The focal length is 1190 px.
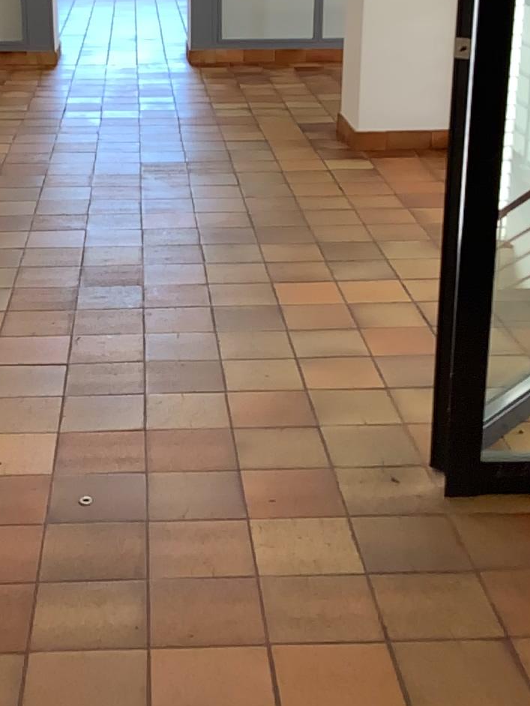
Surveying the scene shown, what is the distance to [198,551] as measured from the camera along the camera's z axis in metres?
2.93

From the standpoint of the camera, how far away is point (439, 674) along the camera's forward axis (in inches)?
99.4

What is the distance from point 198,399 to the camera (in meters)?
3.71

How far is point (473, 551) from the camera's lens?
294cm

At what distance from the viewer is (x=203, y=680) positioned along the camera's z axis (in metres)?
2.48

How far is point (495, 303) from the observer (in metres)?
4.13

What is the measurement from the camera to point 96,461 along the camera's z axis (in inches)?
131

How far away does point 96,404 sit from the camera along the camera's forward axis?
3653mm
